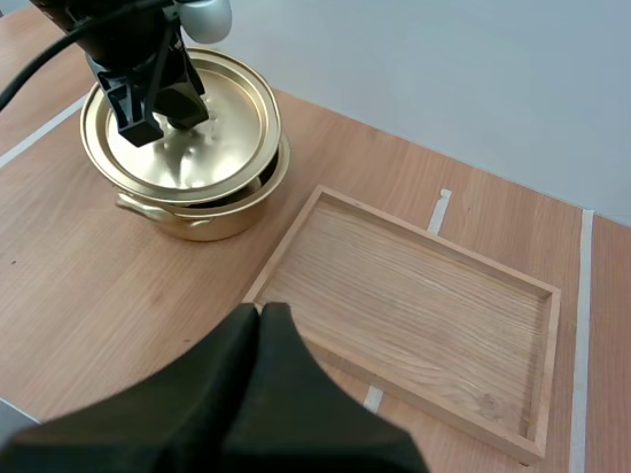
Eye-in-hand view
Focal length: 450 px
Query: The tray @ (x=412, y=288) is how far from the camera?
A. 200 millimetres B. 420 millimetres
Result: B
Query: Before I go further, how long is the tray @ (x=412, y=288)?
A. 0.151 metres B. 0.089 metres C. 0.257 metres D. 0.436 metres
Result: C
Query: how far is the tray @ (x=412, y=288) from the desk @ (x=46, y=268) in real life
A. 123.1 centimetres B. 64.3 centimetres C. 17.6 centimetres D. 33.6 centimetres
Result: D
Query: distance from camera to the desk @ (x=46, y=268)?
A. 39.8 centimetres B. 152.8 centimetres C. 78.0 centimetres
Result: A
